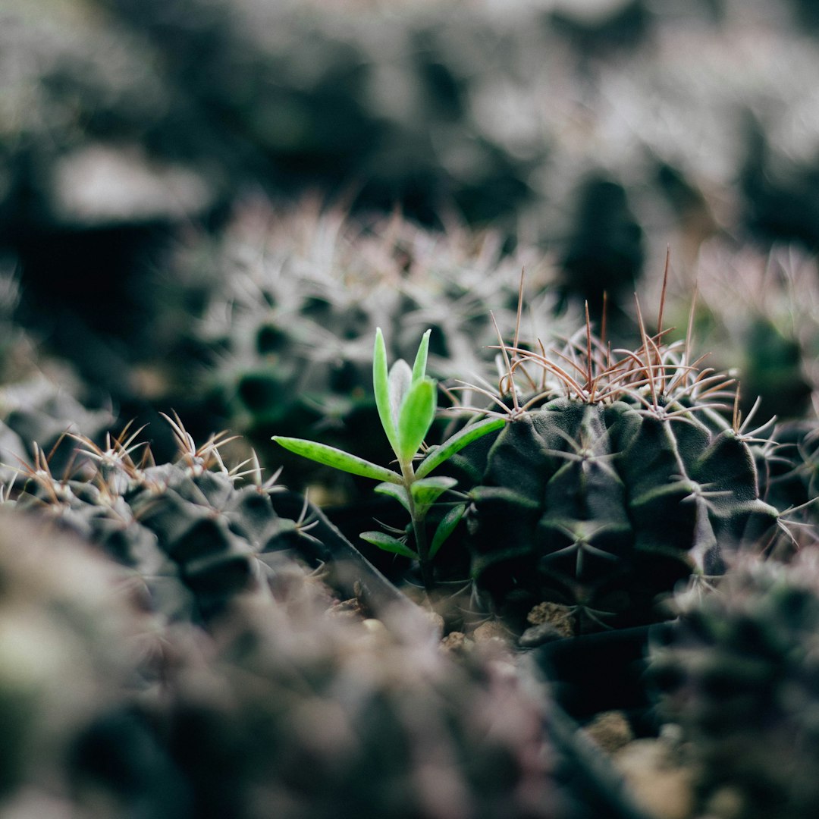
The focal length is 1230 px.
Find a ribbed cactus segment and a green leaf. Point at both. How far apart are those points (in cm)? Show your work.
Ribbed cactus segment: at (607, 481), depth ≈ 21.8 cm
Green leaf: at (337, 458), depth ≈ 22.1 cm
Gap across the image ≈ 4.9 cm
Depth gap = 22.1 - 21.8 = 0.3 cm
Straight-line distance = √(gap across the image² + depth gap²) = √(4.9² + 0.3²) = 4.9 cm
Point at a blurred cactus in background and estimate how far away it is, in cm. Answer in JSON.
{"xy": [338, 314], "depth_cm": 26.7}
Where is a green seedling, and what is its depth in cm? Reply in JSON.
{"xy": [410, 453], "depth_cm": 21.8}
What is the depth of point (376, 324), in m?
0.264
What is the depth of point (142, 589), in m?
0.201
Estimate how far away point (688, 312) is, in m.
0.300
